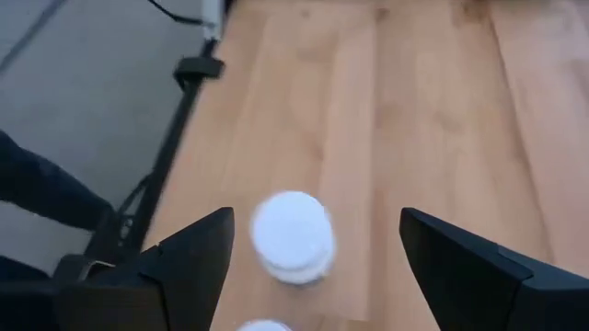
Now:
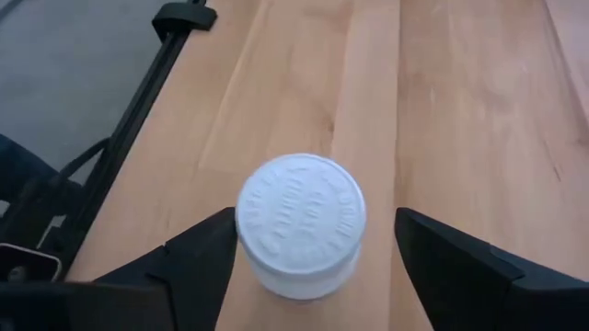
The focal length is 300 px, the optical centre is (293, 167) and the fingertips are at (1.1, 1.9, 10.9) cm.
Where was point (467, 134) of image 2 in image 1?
[428, 153]
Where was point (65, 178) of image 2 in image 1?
[122, 213]
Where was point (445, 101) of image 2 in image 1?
[412, 127]
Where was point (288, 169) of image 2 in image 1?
[286, 204]
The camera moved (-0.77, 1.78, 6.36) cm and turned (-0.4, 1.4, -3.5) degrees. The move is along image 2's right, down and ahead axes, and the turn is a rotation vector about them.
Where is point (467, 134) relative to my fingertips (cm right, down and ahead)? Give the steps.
Match in image 1: (428, 153)
Lens distortion: small
Without the rotation = (428, 153) rotated by (0.4, -1.4, 3.5) degrees = (420, 159)
Disparity in x = 420 - 467 = -47 px
Pixels from centre = 420 - 293 = 127 px
Depth = (focal length · move right - pixels from centre · move ahead) / disparity = (300 · (-0.77) - 127 · 6.36) / (-47) = (-231 - 807.72) / (-47) = -1038.72 / (-47) = 22.1 cm
Right of the camera ≈ 13.0 cm
Down from the camera ≈ -2.4 cm
Offset = (right, down, depth) - fingertips = (13.0, -2.4, 22.1) - (1.1, 1.9, 10.9) = (11.9, -4.3, 11.2) cm
Between the fingers? no
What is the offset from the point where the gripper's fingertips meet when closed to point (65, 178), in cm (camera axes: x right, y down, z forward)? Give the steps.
Match in image 1: (122, 213)
Lens distortion: small
Without the rotation = (122, 213) rotated by (0.4, -1.4, 3.5) degrees = (110, 201)
Disparity in x = 110 - 65 = 45 px
Pixels from centre = 110 - 293 = -183 px
Depth = (focal length · move right - pixels from centre · move ahead) / disparity = (300 · (-0.77) - (-183) · 6.36) / 45 = (-231 - (-1163.88)) / 45 = 932.88 / 45 = 20.7 cm
Right of the camera ≈ -15.9 cm
Down from the camera ≈ 0.8 cm
Offset = (right, down, depth) - fingertips = (-15.9, 0.8, 20.7) - (1.1, 1.9, 10.9) = (-17.0, -1.1, 9.8) cm
Between the fingers? no
